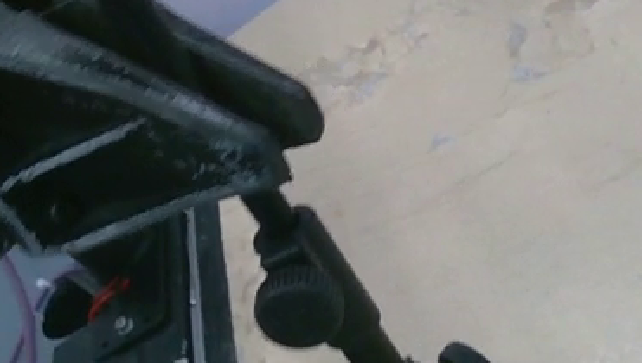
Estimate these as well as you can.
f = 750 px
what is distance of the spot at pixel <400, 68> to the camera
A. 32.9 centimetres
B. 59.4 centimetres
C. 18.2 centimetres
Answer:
B
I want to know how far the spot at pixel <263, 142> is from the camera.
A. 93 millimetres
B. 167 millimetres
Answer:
B
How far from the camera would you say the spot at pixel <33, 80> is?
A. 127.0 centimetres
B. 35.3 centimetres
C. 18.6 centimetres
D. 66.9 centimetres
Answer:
C
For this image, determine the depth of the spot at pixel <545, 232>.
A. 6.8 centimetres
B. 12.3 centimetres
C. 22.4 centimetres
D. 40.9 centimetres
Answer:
D
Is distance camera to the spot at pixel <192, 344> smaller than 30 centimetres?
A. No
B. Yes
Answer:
A
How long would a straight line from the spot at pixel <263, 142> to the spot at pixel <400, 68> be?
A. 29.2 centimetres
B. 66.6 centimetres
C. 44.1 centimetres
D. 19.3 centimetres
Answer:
C
